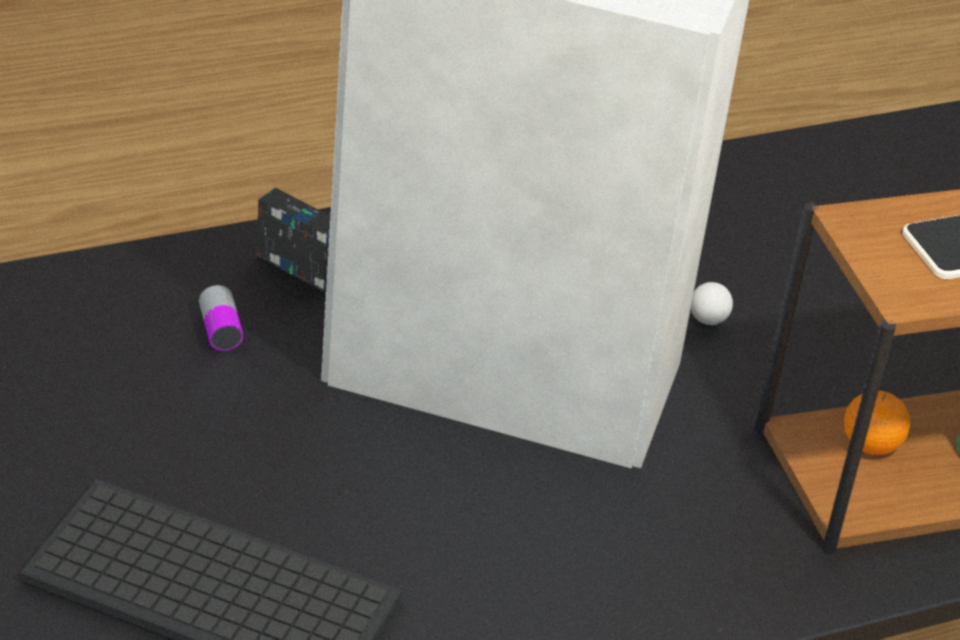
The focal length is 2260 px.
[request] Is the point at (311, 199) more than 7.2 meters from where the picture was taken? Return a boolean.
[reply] false
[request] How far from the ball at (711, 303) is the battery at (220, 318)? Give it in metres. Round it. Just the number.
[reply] 0.5
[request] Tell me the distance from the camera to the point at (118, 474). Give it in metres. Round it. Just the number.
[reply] 2.1
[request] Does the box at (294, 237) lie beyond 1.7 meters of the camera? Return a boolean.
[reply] true
